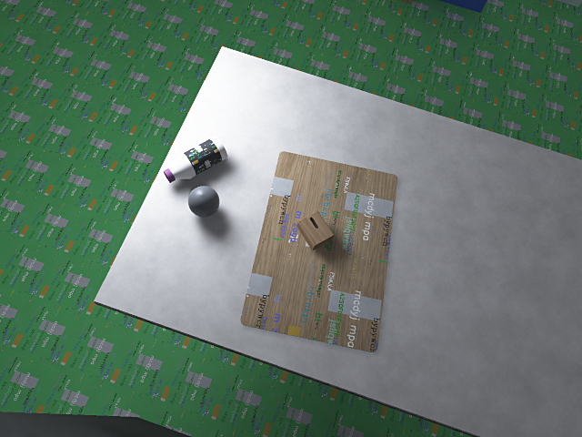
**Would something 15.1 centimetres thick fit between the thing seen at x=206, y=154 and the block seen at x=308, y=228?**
yes

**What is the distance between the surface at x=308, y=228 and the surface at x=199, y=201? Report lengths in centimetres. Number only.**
23.5

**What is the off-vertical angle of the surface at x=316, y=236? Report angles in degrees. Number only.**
90

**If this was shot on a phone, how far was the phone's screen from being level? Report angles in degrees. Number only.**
23

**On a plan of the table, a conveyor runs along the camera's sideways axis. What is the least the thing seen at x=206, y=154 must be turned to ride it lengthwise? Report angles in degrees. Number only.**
36

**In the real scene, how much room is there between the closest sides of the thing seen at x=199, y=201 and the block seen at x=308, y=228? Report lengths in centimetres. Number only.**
17.2

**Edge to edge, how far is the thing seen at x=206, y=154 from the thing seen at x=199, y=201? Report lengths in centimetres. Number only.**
3.6

